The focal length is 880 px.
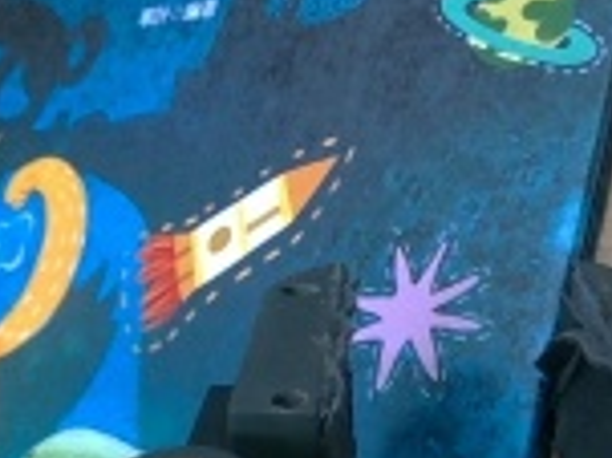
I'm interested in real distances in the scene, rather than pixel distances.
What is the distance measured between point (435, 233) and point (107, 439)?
0.207ft

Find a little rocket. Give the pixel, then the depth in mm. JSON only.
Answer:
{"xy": [233, 233], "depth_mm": 141}

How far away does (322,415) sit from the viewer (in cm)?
7.1

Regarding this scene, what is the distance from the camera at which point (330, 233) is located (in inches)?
4.85

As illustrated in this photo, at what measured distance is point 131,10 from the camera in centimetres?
19.4

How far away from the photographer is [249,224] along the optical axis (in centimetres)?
13.8

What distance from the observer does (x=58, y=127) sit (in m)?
0.19

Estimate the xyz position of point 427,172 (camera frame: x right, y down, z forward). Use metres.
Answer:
(0.016, -0.007, 0.114)

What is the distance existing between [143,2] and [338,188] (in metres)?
0.09

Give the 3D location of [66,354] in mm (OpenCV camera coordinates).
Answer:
(-42, 22, 158)

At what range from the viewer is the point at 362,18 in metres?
0.14

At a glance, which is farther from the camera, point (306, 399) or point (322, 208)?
point (322, 208)

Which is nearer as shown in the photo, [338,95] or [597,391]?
[597,391]

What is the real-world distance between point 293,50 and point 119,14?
0.06m

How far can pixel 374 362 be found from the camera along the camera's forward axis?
10.4cm

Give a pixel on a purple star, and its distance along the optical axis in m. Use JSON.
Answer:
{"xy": [419, 318], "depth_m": 0.102}

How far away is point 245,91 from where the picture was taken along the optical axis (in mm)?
160

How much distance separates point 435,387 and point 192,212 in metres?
0.07
